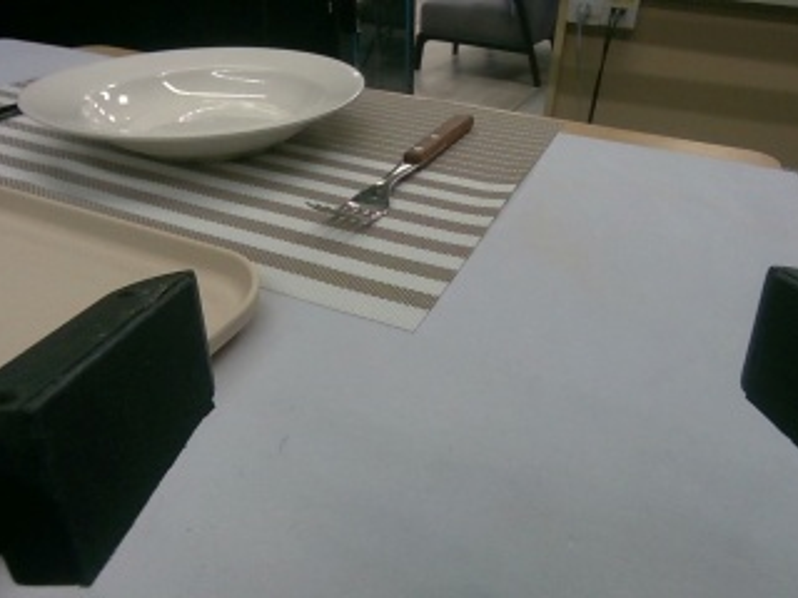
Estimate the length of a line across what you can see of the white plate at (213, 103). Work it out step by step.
Real size ≈ 19.0 cm
Opposite edges: (18, 103), (347, 103)
Size in the image = 347 - 18 = 329 px
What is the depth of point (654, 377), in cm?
19.9
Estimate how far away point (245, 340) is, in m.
0.209
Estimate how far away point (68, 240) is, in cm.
25.3
